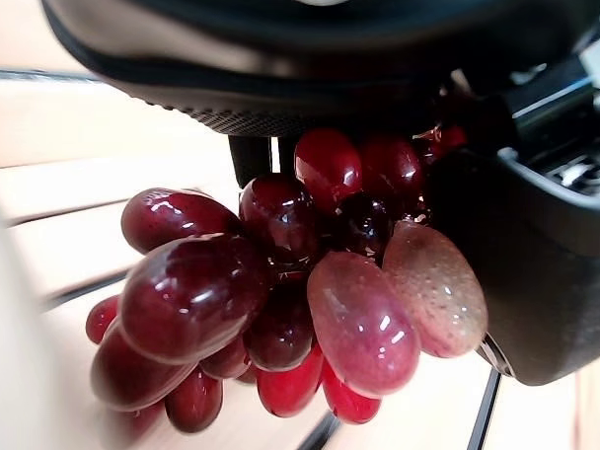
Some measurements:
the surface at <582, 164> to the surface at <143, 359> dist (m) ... 0.095
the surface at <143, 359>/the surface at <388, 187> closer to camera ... surface at <143, 359>
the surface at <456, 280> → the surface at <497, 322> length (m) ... 0.014
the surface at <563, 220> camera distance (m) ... 0.051
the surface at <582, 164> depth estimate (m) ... 0.055
